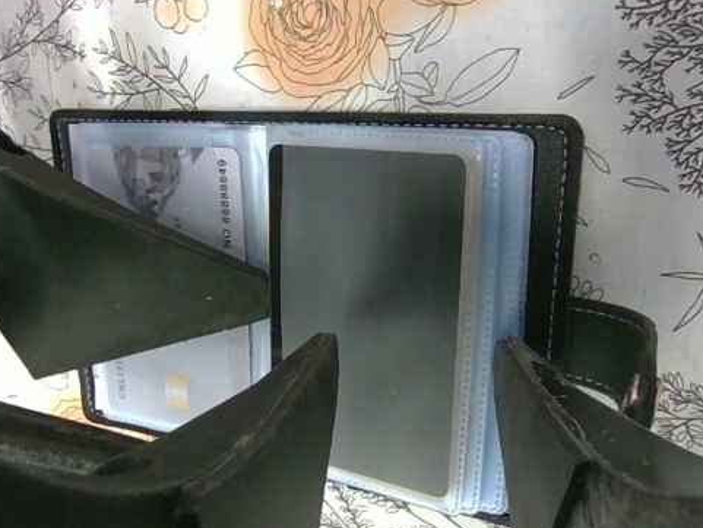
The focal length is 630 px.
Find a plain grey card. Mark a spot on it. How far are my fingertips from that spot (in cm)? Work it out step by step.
Where the fingertips would meet: pixel (414, 351), depth ≈ 14.9 cm
Plain grey card: pixel (371, 204), depth ≈ 15.5 cm
Ahead = object depth − fingertip depth = 15.5 − 14.9 = 0.6 cm
Right of the fingertips ≈ -1.1 cm
Down from the fingertips ≈ -3.5 cm
Total distance = √(ahead² + right² + down²) = √(0.6² + (-1.1)² + (-3.5)²) = 3.7 cm
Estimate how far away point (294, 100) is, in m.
0.169
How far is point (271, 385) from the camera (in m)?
0.108
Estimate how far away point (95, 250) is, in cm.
16.3
